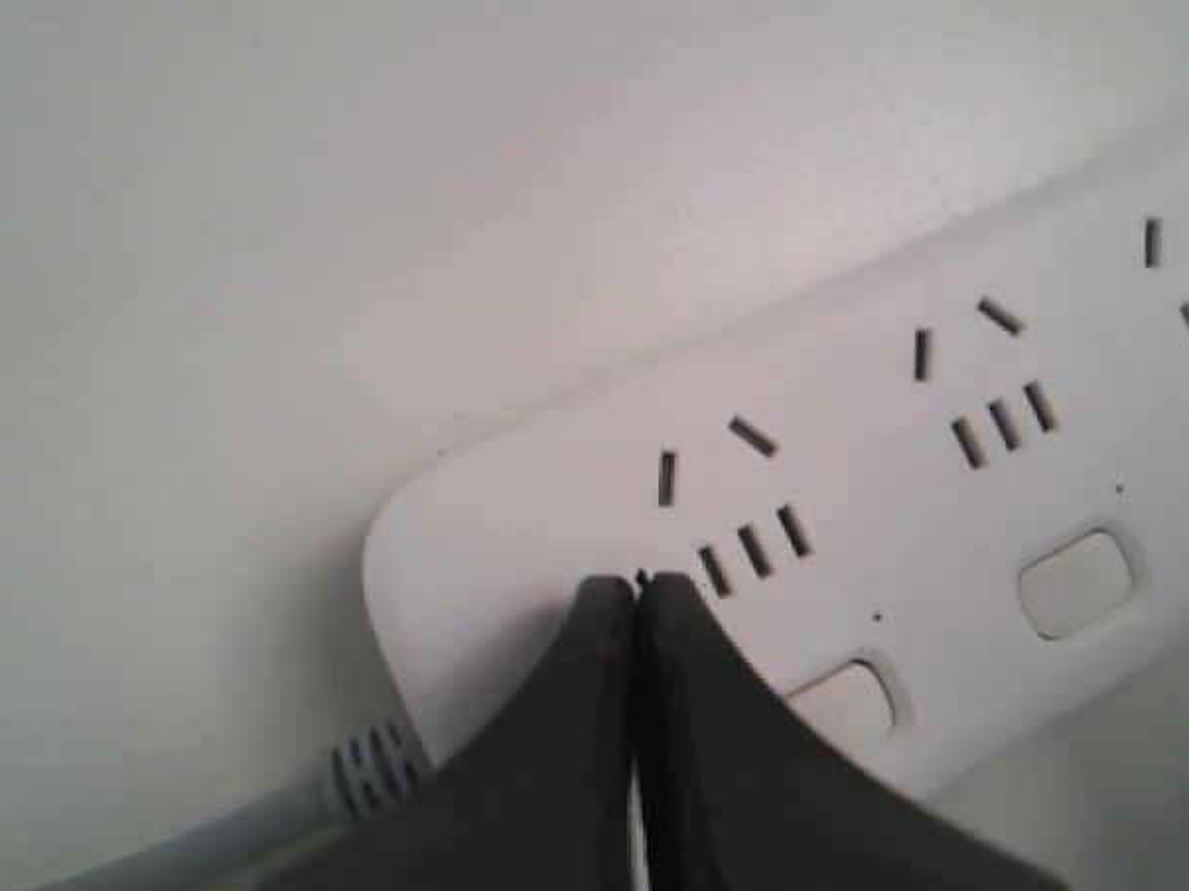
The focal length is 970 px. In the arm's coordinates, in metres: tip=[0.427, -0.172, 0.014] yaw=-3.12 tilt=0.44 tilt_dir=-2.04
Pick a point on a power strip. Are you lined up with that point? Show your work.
Power strip: at (949, 487)
Spot straight below the gripper: (583, 632)
Gap right in the image ~ 0.049 m
Gap up in the image ~ 0.024 m
Image right, in the arm's axes = (cos(yaw), sin(yaw)) = (cos(-3.12), sin(-3.12)) = (-1.000, -0.022)
Image up, in the arm's axes = (-sin(yaw), cos(yaw)) = (0.022, -1.000)
Move = gap right * image right + gap up * image up = 0.049 * (-1.000, -0.022) + 0.024 * (0.022, -1.000) = (-0.048, -0.025) m
Goal = tip + move = (0.427, -0.172) + (-0.048, -0.025) = (0.379, -0.197) m
Distance to move = sqrt((-0.048)**2 + (-0.025)**2) = 0.054 m
Lined up (within 0.02 m)? 0.054 >= 0.02, so no
